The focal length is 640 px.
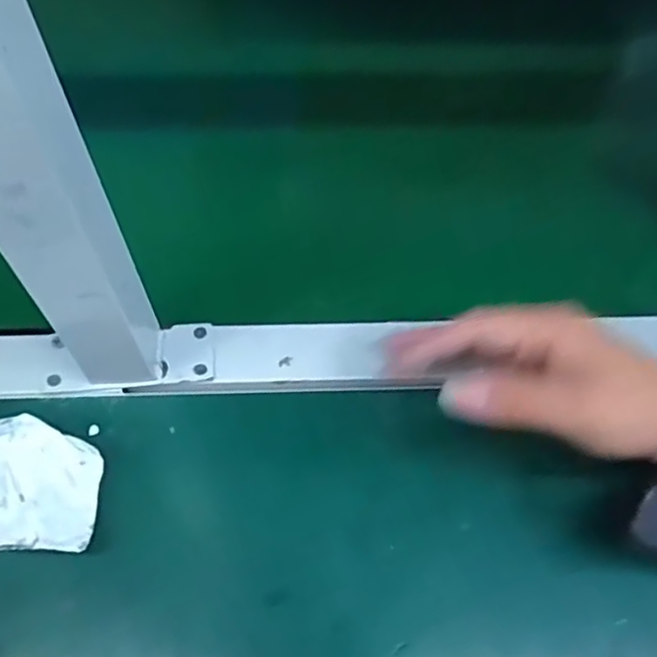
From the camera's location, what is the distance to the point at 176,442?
360 mm

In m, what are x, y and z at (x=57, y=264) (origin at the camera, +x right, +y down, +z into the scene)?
(-0.115, -0.026, 0.274)

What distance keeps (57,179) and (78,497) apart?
0.167 metres

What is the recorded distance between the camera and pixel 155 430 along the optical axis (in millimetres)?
360

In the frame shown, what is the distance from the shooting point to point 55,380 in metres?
0.372

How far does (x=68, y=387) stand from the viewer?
37.2 centimetres

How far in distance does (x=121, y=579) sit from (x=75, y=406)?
10.3 centimetres

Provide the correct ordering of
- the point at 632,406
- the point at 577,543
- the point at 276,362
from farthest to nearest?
the point at 276,362, the point at 577,543, the point at 632,406

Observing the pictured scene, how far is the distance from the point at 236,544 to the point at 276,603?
0.039 metres

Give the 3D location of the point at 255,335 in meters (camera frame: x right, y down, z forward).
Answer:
(-0.045, 0.006, 0.393)

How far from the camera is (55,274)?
28.0 cm

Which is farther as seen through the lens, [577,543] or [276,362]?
[276,362]

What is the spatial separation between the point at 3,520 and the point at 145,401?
0.322ft

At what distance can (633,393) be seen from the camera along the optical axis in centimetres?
29.4

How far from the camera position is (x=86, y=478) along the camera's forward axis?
0.333 meters

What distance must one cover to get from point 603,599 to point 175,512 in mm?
233

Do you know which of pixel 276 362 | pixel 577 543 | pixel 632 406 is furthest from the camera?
pixel 276 362

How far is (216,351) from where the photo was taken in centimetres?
38.4

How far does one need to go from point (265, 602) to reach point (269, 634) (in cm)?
1.8

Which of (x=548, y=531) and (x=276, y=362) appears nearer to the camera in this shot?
(x=548, y=531)

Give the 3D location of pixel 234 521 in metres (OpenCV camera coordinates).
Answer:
(-0.053, 0.110, 0.352)

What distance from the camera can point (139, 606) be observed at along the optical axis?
323mm
